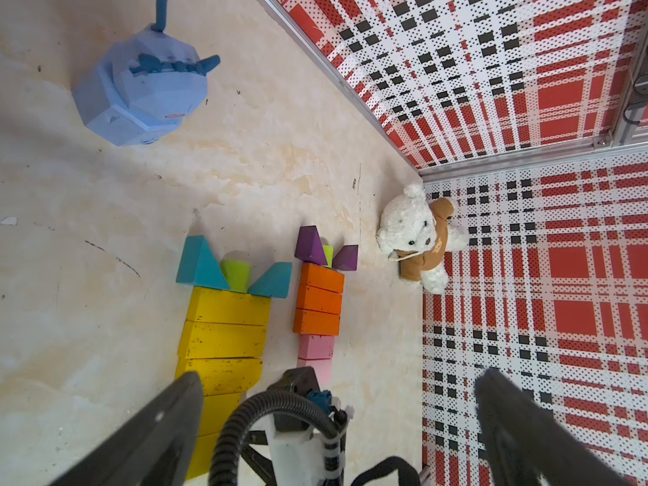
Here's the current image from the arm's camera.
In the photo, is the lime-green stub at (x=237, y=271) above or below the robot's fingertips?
above
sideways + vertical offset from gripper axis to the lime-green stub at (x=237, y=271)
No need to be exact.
left 108 millimeters, down 102 millimeters
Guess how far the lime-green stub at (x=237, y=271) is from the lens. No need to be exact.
318 millimeters
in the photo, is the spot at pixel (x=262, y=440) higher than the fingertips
no
